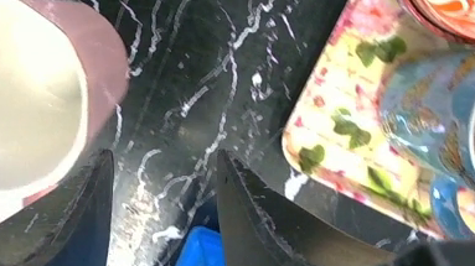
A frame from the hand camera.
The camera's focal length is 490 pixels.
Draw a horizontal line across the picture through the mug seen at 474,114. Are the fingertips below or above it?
below
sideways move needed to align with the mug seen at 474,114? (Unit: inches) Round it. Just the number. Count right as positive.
+6
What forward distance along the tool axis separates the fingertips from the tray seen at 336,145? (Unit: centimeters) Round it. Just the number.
13
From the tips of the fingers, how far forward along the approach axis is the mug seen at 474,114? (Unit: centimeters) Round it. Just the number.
7
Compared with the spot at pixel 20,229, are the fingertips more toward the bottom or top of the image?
top
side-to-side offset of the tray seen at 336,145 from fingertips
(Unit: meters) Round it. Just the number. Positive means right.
+0.12
